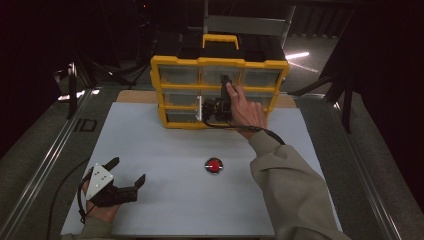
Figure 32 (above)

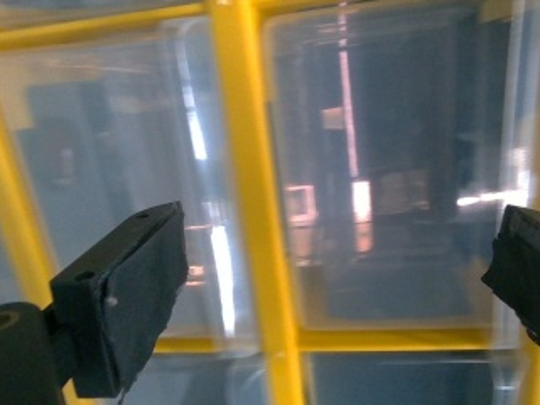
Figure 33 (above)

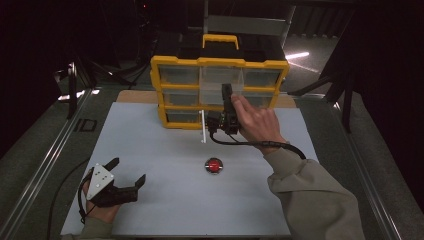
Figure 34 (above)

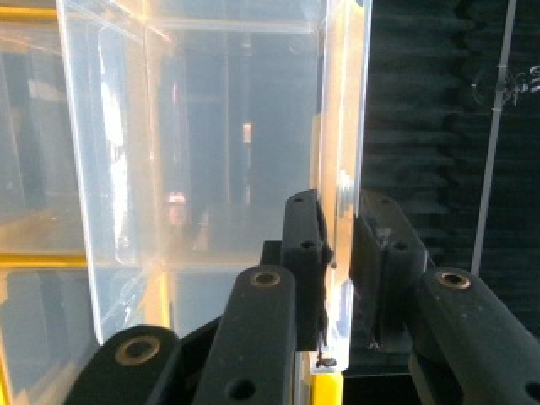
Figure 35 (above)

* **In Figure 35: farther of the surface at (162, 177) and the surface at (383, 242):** The surface at (162, 177)
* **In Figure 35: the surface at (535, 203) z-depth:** 210.6 cm
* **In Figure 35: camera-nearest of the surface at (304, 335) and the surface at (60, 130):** The surface at (304, 335)
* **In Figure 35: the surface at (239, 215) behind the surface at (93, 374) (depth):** 14.1 cm
